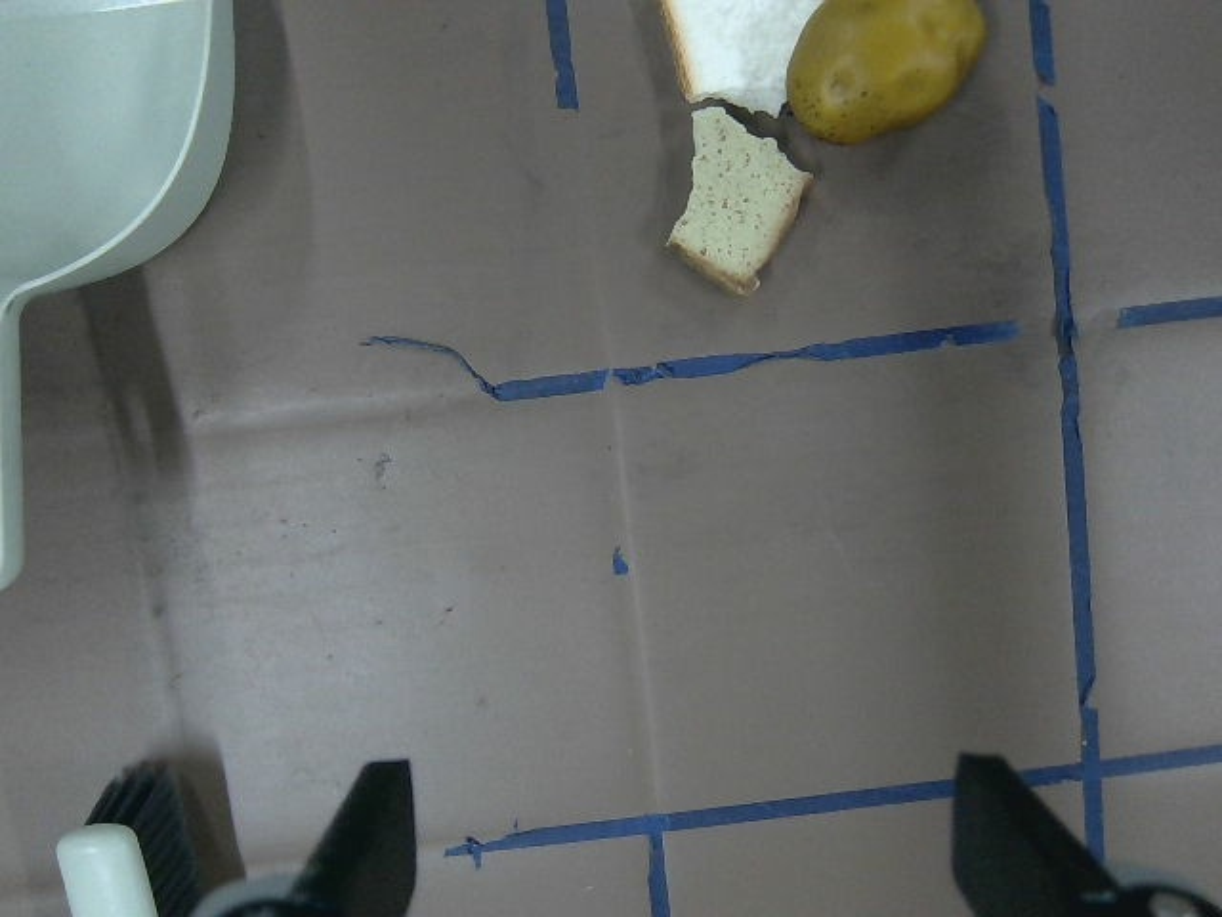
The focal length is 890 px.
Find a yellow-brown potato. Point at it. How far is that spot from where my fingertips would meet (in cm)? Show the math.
Where the fingertips would meet: pixel (680, 778), depth ~ 16.0 cm
Yellow-brown potato: pixel (884, 63), depth ~ 38.8 cm
Ahead = object depth - fingertip depth = 38.8 - 16.0 = 22.8 cm
Right of the fingertips ~ 10.6 cm
Down from the fingertips ~ -23.0 cm
Distance = sqrt(ahead**2 + right**2 + down**2) = sqrt(22.8**2 + 10.6**2 + (-23.0)**2) = 34.1 cm
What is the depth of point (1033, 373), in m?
0.454
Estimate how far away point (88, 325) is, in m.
0.447
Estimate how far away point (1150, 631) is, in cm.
46.9
